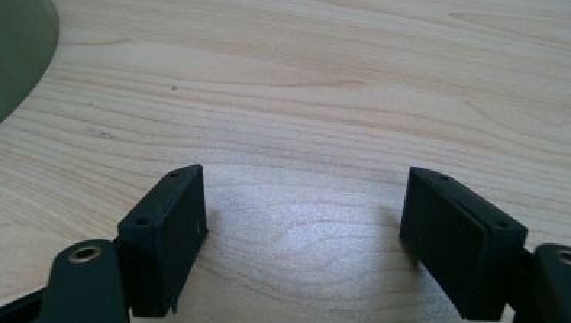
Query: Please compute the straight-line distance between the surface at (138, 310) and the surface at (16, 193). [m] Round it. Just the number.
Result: 0.08
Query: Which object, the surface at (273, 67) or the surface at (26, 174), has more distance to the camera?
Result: surface at (273, 67)
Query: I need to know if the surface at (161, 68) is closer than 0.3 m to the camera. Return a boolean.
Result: true
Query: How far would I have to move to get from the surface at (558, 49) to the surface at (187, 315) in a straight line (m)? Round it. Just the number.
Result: 0.20
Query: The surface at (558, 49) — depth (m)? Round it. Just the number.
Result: 0.16
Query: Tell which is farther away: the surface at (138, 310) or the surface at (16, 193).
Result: surface at (16, 193)
